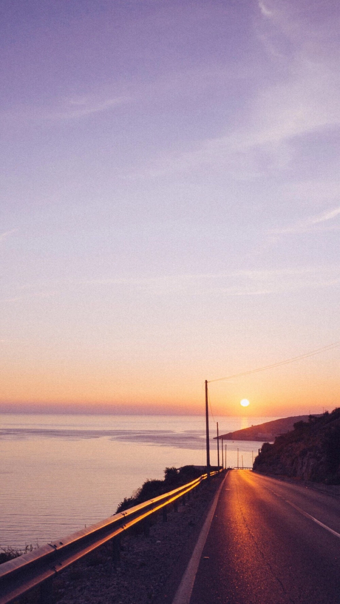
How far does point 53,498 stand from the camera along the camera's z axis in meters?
62.3

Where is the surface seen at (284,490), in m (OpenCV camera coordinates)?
(6.51, 10.75, 27.08)

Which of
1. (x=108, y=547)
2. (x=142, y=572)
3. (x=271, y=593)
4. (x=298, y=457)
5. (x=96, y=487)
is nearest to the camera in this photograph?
(x=271, y=593)

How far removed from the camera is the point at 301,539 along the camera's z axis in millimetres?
10164

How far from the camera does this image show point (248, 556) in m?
8.42

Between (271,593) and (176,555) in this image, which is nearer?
(271,593)

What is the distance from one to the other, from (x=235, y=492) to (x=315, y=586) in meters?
20.4

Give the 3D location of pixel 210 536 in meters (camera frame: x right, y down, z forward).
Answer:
(0.92, 5.31, 10.75)

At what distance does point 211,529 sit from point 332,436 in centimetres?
3591

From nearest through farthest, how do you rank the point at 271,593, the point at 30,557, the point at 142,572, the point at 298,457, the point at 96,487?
1. the point at 30,557
2. the point at 271,593
3. the point at 142,572
4. the point at 298,457
5. the point at 96,487

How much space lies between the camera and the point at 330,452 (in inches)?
1715

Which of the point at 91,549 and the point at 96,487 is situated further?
the point at 96,487

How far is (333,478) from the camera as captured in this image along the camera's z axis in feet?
122

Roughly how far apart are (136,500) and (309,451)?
851 inches

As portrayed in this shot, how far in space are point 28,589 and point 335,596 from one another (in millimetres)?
3933

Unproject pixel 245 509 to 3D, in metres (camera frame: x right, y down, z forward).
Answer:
(2.61, 7.20, 16.47)

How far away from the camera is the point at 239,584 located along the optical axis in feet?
21.7

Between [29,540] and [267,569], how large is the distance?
114ft

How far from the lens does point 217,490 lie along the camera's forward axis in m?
28.6

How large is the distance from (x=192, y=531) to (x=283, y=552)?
3604 mm

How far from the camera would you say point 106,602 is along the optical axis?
230 inches

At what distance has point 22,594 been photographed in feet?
13.8
